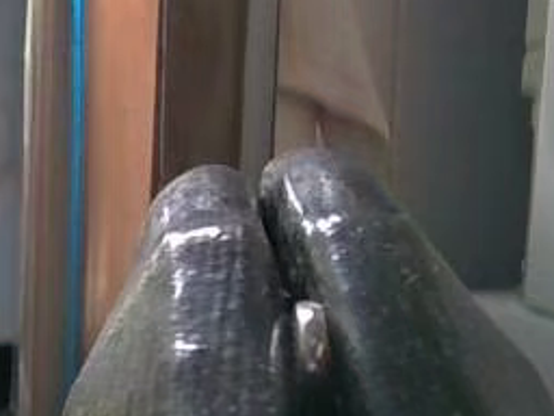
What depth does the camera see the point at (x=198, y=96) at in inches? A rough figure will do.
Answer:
13 inches.
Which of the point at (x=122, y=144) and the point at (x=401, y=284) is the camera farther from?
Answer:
The point at (x=122, y=144).
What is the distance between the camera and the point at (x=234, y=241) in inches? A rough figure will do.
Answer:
3 inches.
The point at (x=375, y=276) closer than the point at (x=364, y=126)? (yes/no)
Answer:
Yes.
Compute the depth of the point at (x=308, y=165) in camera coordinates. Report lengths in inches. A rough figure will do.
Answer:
3 inches.
